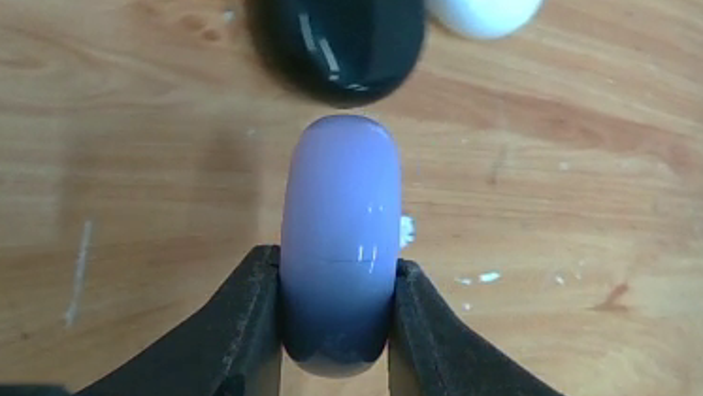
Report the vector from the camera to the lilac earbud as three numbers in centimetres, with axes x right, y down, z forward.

(0.0, 0.8, 12.0)

